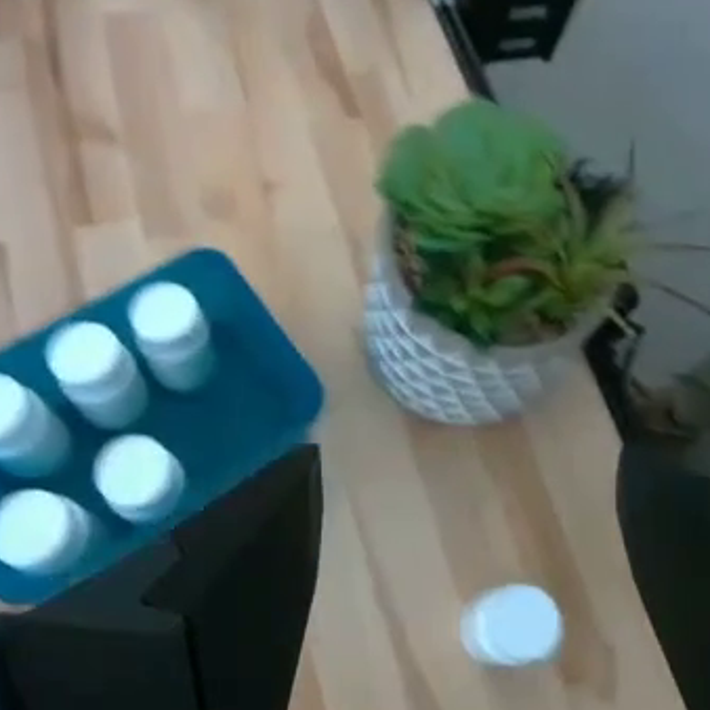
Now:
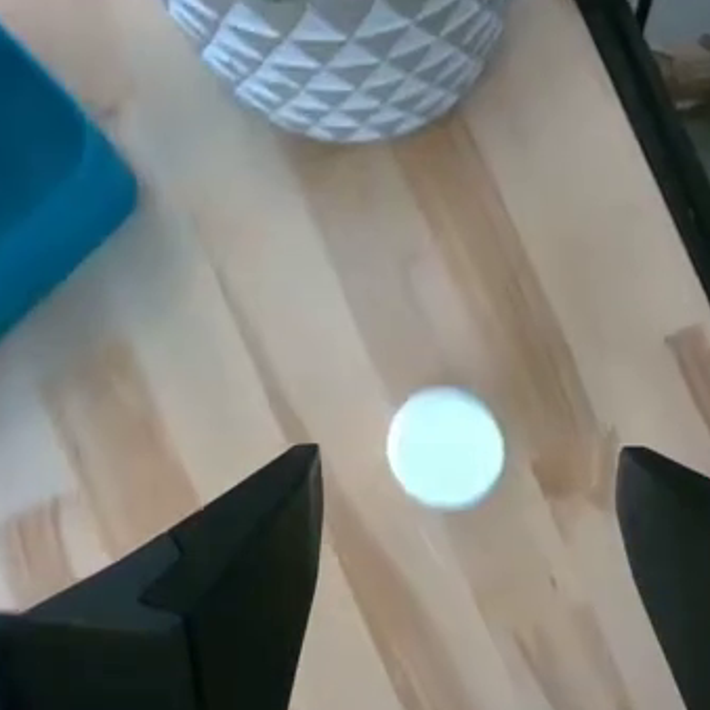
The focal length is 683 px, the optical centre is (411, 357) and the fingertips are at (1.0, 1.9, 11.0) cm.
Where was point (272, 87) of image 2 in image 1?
[408, 372]
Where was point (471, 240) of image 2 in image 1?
[521, 498]
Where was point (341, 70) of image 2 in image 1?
[453, 380]
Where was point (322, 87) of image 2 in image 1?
[438, 383]
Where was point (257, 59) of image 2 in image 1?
[412, 357]
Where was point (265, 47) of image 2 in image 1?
[422, 354]
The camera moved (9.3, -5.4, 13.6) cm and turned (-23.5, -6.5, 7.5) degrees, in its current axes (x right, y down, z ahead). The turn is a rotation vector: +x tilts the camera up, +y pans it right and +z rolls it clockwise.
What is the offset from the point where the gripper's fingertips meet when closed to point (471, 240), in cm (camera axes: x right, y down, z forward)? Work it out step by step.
In image 1: (521, 498)
Lens distortion: small
With the camera's turn undone = (521, 498) rotated by (23.5, 6.5, -7.5) degrees = (603, 193)
Parallax in x = 603 − 471 = 132 px
Pixels from centre = 603 − 411 = 192 px
Depth = (focal length × move right − pixels from centre × move ahead) / parallax = (683 × 9.3 − 192 × 13.6) / 132 = (6351.9 − 2611.2) / 132 = 3740.7 / 132 = 28.3 cm
Right of the camera = (x − centre x) × depth / focal length = (471 − 411) × 28.3 / 683 = 2.5 cm
Down from the camera = (y − centre y) × depth / focal length = (240 − 357) × 28.3 / 683 = -4.8 cm
From the fingertips = (right, down, depth) − fingertips = (2.5, -4.8, 28.3) − (1.0, 1.9, 11.0) = (1.5, -6.7, 17.3) cm
Between the fingers? no
